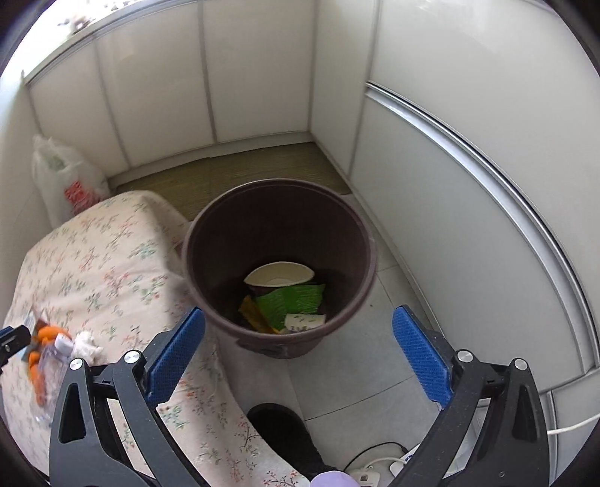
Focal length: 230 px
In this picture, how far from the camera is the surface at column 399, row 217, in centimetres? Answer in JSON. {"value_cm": 50.8}
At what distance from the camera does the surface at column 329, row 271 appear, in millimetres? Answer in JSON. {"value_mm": 457}
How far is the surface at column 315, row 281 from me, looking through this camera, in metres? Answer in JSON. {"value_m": 0.508}
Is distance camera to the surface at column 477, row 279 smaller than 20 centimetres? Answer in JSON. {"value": false}
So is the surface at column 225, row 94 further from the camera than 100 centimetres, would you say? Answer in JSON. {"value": false}
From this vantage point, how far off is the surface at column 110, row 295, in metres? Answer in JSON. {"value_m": 0.258}
